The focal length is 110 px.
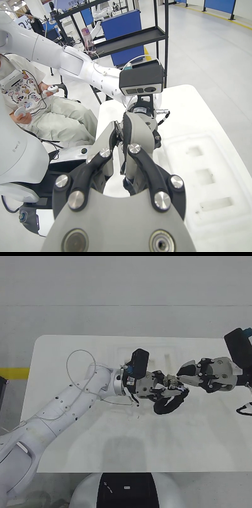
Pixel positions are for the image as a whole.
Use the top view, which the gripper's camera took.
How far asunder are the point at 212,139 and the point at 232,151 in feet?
0.242

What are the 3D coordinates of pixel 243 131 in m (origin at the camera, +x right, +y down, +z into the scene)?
(0.982, 0.048, 0.898)

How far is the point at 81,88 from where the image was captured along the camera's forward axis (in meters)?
1.925

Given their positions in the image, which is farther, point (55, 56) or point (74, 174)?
point (55, 56)

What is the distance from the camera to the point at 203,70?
135.9cm

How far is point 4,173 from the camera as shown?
339mm

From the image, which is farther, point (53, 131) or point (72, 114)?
point (72, 114)

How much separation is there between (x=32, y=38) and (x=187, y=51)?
2.022 meters

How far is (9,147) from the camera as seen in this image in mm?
333

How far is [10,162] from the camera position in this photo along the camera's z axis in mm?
342

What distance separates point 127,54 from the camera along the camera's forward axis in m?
1.778

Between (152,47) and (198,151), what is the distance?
2.287m

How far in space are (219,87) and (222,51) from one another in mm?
745

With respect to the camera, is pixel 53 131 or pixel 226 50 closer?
pixel 53 131

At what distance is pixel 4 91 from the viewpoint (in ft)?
2.108

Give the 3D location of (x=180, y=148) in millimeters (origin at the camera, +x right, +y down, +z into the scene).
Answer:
(211, 89, 448)

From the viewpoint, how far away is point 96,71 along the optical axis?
0.358 metres
